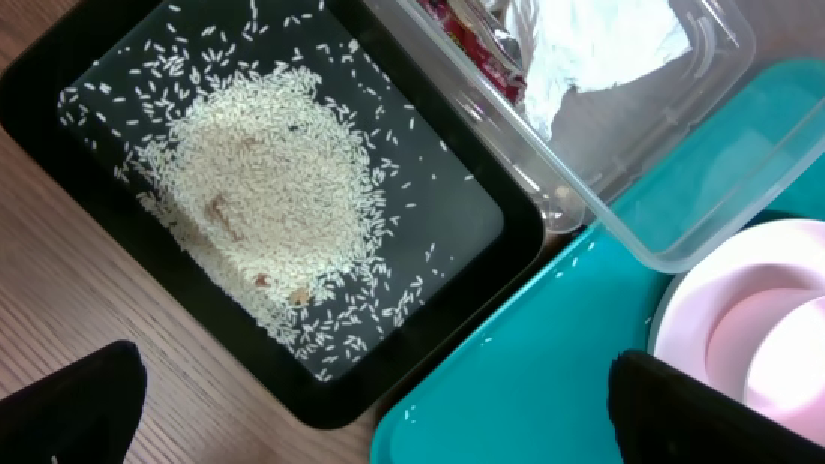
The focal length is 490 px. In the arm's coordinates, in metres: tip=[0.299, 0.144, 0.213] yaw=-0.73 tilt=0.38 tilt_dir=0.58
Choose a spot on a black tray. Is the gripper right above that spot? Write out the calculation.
Black tray: pixel (102, 20)
Spot straight below the gripper: (343, 220)
Error right in the image ≈ -0.135 m
Error up in the image ≈ 0.116 m
Image right, in the arm's axes = (cos(yaw), sin(yaw)) = (cos(-0.73), sin(-0.73)) = (0.745, -0.667)
Image up, in the arm's axes = (-sin(yaw), cos(yaw)) = (0.667, 0.745)
Move = error right × image right + error up × image up = -0.135 × (0.745, -0.667) + 0.116 × (0.667, 0.745) = (-0.023, 0.176) m
Goal = tip + move = (0.299, 0.144) + (-0.023, 0.176) = (0.276, 0.320) m
Length of the move = √((-0.023)² + 0.176²) = 0.177 m
Lined up (within 0.02 m)? 0.177 ≥ 0.02, so no
